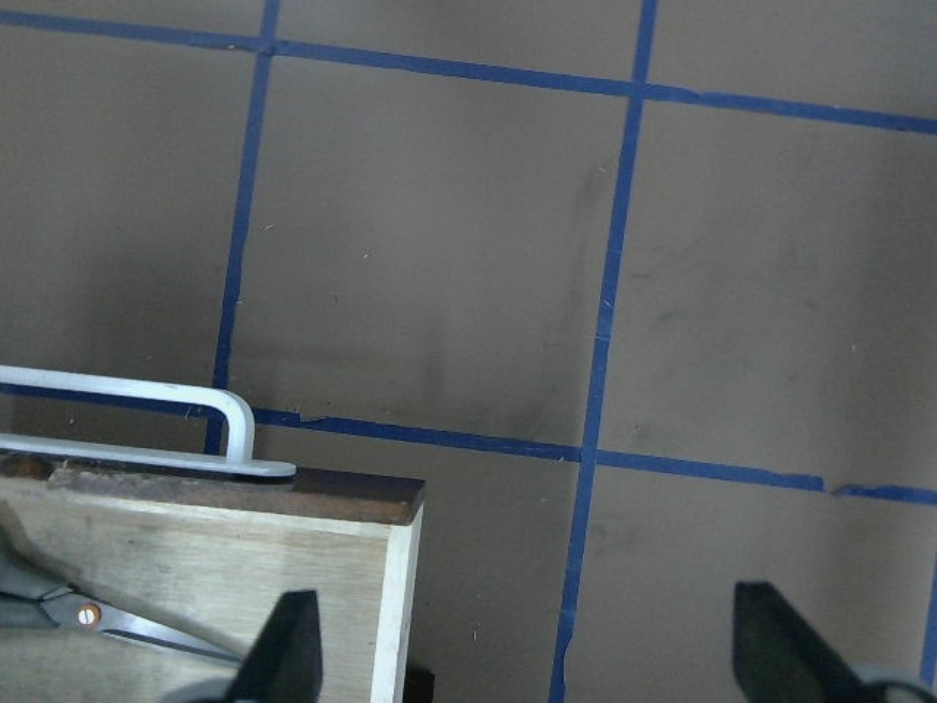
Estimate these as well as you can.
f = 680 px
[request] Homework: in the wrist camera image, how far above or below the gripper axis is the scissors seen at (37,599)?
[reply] Down 7.5 centimeters.
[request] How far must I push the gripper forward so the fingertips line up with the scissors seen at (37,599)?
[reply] ~15.1 centimeters.
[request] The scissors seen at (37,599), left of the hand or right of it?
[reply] Left.
